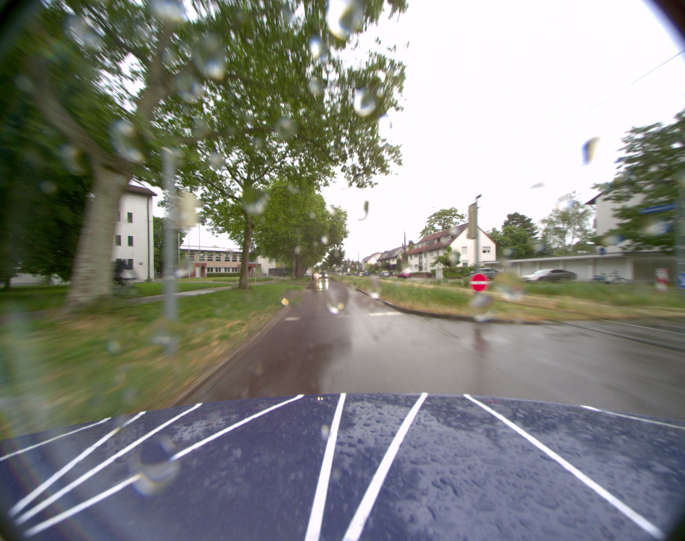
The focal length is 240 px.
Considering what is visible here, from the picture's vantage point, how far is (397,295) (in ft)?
39.3

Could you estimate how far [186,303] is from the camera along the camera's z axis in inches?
404

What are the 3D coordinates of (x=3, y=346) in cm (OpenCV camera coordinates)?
(-607, 130, 429)

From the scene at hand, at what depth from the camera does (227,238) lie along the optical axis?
3597 centimetres

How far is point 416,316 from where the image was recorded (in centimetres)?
794

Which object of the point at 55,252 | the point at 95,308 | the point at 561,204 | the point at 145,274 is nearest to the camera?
the point at 95,308

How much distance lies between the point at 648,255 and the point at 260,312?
29.6 meters

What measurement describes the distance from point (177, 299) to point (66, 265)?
15.8 feet

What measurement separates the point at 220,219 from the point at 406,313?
16.8 meters

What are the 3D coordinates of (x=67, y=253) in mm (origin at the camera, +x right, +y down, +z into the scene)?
(-13583, -953, 11808)

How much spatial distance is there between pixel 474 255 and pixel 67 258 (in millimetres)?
52518

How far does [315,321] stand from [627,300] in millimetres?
12015

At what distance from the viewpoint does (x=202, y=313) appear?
8.31m

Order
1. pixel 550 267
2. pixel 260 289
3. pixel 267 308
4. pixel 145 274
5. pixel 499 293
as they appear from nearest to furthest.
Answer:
pixel 267 308 < pixel 499 293 < pixel 260 289 < pixel 550 267 < pixel 145 274

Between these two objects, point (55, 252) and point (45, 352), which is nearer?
point (45, 352)

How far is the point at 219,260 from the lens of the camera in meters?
74.0

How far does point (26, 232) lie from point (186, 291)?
25.8 feet

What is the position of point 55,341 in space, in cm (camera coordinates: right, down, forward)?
(-567, 134, 473)

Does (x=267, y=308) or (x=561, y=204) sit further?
(x=561, y=204)

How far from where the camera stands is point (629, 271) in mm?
19448

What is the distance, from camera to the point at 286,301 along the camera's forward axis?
13.3 m

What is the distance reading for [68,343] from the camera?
4.70 m

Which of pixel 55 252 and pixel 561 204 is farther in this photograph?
pixel 561 204
